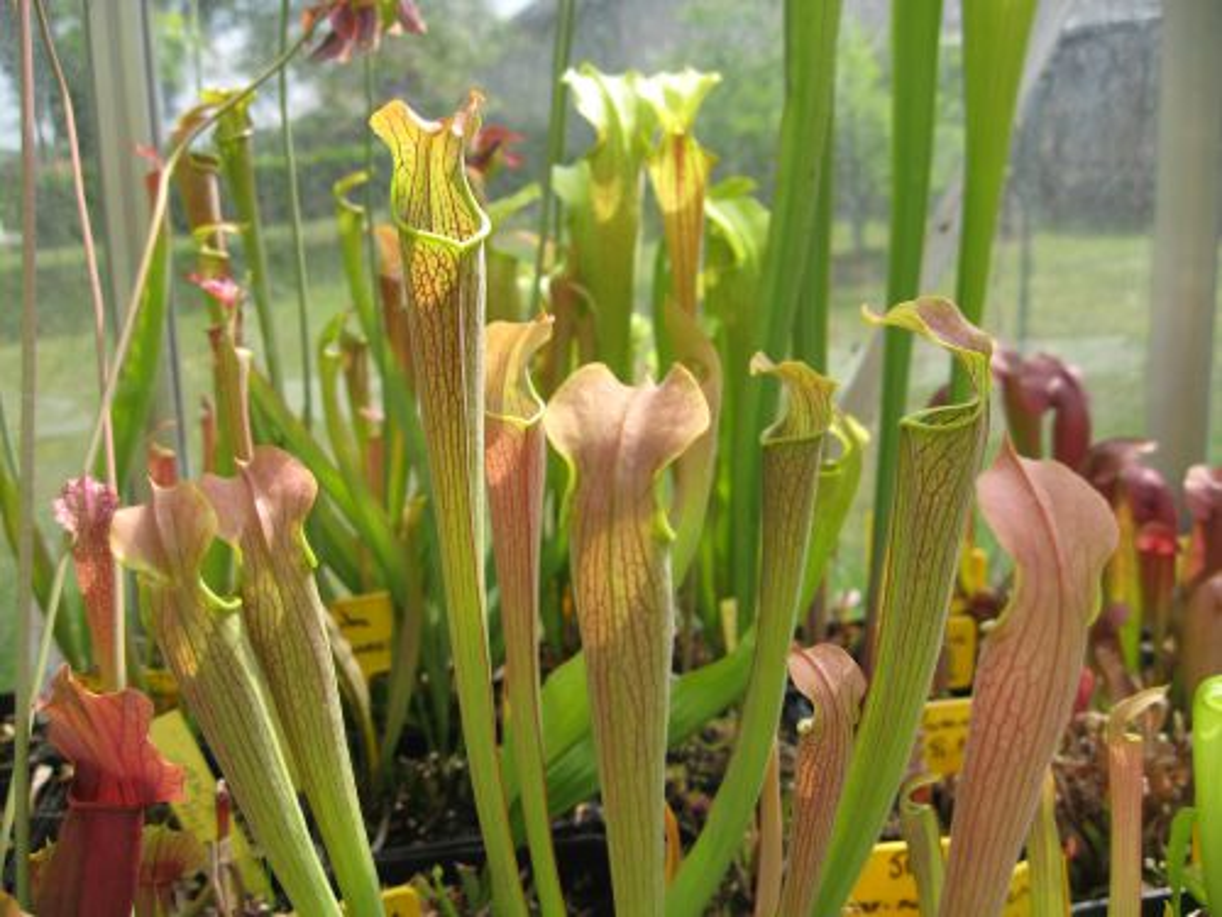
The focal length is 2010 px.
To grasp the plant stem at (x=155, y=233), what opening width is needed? 0.4 cm
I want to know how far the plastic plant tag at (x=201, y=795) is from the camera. 82.7 cm
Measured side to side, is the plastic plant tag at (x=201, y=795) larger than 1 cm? Yes
